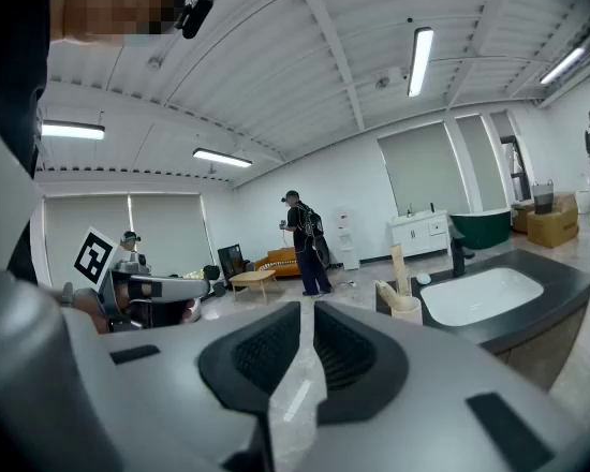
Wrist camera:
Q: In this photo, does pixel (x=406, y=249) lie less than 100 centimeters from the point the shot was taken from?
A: no
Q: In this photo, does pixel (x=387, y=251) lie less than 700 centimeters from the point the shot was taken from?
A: yes
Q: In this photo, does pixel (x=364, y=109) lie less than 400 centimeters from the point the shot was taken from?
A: yes
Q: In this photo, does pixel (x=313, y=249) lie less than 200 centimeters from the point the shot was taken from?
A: no
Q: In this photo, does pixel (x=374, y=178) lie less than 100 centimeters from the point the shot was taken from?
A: no
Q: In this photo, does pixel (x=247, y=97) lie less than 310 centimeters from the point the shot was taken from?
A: yes
